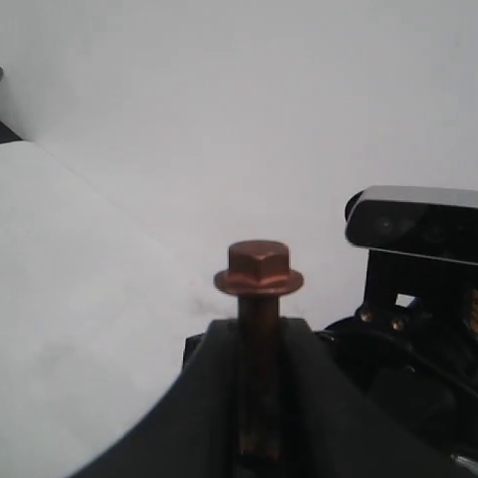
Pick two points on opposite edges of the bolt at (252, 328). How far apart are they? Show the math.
Actual span ≈ 4.0 cm
Opposite edges: (239, 423), (264, 241)
Apparent span = √((264 − 239)² + (423 − 241)²) = 184 px
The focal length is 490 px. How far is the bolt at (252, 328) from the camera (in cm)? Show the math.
Depth = focal length × actual span / apparent span = 490 × 4.0 / 184 = 10.7 cm
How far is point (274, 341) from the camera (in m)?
0.106
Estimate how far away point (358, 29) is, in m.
0.591
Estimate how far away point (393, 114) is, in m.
0.601
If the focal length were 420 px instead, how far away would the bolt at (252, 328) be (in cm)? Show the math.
Depth = focal length × actual span / apparent span = 420 × 4.0 / 184 = 9.1 cm
